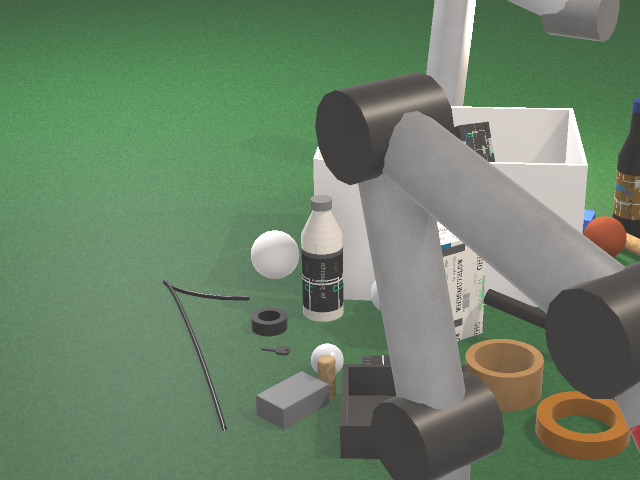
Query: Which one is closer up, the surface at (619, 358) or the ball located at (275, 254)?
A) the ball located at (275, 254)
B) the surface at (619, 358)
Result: B)
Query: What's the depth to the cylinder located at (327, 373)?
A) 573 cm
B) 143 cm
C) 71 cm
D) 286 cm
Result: B)
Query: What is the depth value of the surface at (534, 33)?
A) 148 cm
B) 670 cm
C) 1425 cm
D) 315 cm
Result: D)
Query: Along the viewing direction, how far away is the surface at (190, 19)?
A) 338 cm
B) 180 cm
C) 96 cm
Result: A)
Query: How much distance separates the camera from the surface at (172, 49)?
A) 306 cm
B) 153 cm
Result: A)
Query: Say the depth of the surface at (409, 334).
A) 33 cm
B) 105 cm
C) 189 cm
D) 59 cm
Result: B)
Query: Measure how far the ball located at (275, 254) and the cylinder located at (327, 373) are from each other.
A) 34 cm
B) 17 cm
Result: A)
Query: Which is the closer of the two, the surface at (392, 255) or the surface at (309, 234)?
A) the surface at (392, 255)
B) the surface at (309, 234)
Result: A)
